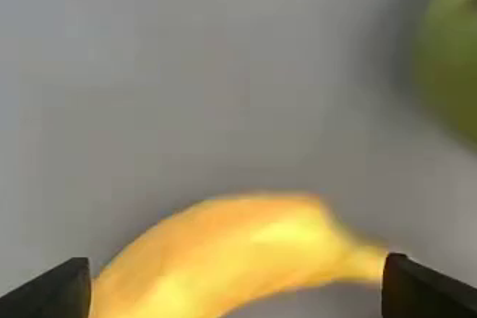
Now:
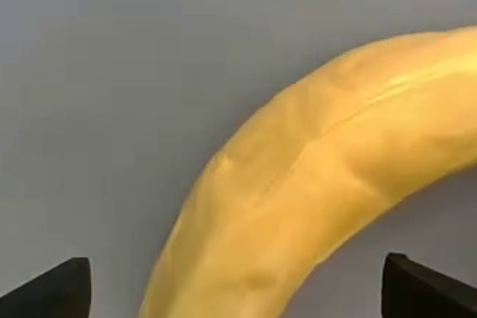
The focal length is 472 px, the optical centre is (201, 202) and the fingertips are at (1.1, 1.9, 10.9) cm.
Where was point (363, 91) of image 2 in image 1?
[209, 237]
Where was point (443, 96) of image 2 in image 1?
[258, 245]
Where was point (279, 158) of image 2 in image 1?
[149, 277]
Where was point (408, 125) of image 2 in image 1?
[235, 262]
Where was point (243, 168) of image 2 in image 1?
[125, 280]
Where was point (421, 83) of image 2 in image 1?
[245, 236]
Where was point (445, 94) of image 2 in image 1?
[260, 244]
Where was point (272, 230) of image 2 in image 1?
out of view
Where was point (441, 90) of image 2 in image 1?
[257, 242]
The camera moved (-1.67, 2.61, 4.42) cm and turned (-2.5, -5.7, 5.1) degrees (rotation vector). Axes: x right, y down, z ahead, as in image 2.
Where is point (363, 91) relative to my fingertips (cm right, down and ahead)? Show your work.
Match in image 1: (209, 237)
Lens distortion: small
With the camera's turn undone = (209, 237) rotated by (2.5, 5.7, -5.1) degrees = (258, 214)
Parallax in y = 214 − 91 = 123 px
Pixels from centre = 214 − 202 = 12 px
Depth = (focal length × move down − pixels from centre × move ahead) ÷ parallax = (472 × 2.61 − 12 × 4.42) ÷ 123 = (1231.92 − 53.04) ÷ 123 = 1178.88 ÷ 123 = 9.6 cm
Right of the camera = (x − centre x) × depth ÷ focal length = (363 − 201) × 9.6 ÷ 472 = 3.3 cm
Down from the camera = (y − centre y) × depth ÷ focal length = (91 − 202) × 9.6 ÷ 472 = -2.3 cm
Offset = (right, down, depth) − fingertips = (3.3, -2.3, 9.6) − (1.1, 1.9, 10.9) = (2.2, -4.2, -1.3) cm
Would closing now pinch that exact spot? no
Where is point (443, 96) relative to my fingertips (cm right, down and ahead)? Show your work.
Match in image 1: (258, 245)
Lens distortion: small
With the camera's turn undone = (258, 245) rotated by (2.5, 5.7, -5.1) degrees = (309, 217)
Parallax in x = 309 − 443 = -134 px
Pixels from centre = 309 − 201 = 108 px
Depth = (focal length × move right − pixels from centre × move ahead) ÷ parallax = (472 × (-1.67) − 108 × 4.42) ÷ (-134) = (-788.24 − 477.36) ÷ (-134) = -1265.6 ÷ (-134) = 9.4 cm
Right of the camera = (x − centre x) × depth ÷ focal length = (443 − 201) × 9.4 ÷ 472 = 4.8 cm
Down from the camera = (y − centre y) × depth ÷ focal length = (96 − 202) × 9.4 ÷ 472 = -2.1 cm
Offset = (right, down, depth) − fingertips = (4.8, -2.1, 9.4) − (1.1, 1.9, 10.9) = (3.7, -4.0, -1.5) cm
Would closing now pinch that exact spot? no
